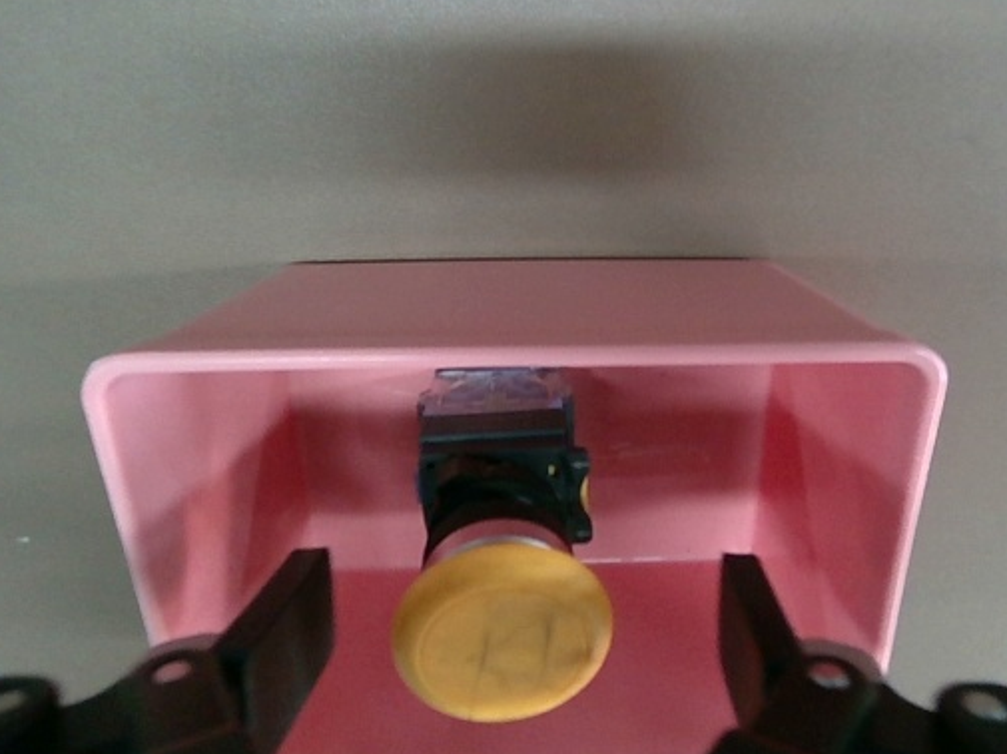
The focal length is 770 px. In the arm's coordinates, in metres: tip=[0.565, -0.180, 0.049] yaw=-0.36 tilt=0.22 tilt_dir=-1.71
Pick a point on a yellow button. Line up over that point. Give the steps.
Yellow button: pixel (501, 627)
Spot straight below the gripper: (532, 581)
Error right in the image ≈ -0.005 m
Error up in the image ≈ 0.015 m (measured parallel to the ground, though from here the point appears below the landing spot)
Image right, in the arm's axes = (cos(yaw), sin(yaw)) = (cos(-0.36), sin(-0.36)) = (0.936, -0.352)
Image up, in the arm's axes = (-sin(yaw), cos(yaw)) = (0.352, 0.936)
Move = error right · image right + error up · image up = -0.005 · (0.936, -0.352) + 0.015 · (0.352, 0.936) = (0.001, 0.016) m
Goal = tip + move = (0.565, -0.180) + (0.001, 0.016) = (0.566, -0.164) m
Distance to move = √(0.001² + 0.016²) = 0.016 m
Lined up already (within 0.02 m)? 0.016 < 0.02, so yes
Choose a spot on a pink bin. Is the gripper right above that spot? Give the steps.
Pink bin: pixel (752, 421)
Spot straight below the gripper: (532, 581)
Error right in the image ≈ 0.060 m
Error up in the image ≈ 0.010 m
Image right, in the arm's axes = (cos(yaw), sin(yaw)) = (cos(-0.36), sin(-0.36)) = (0.936, -0.352)
Image up, in the arm's axes = (-sin(yaw), cos(yaw)) = (0.352, 0.936)
Move = error right · image right + error up · image up = 0.060 · (0.936, -0.352) + 0.010 · (0.352, 0.936) = (0.060, -0.012) m
Goal = tip + move = (0.565, -0.180) + (0.060, -0.012) = (0.625, -0.192) m
Distance to move = √(0.060² + (-0.012)²) = 0.061 m
Lined up (within 0.02 m)? 0.061 ≥ 0.02, so no
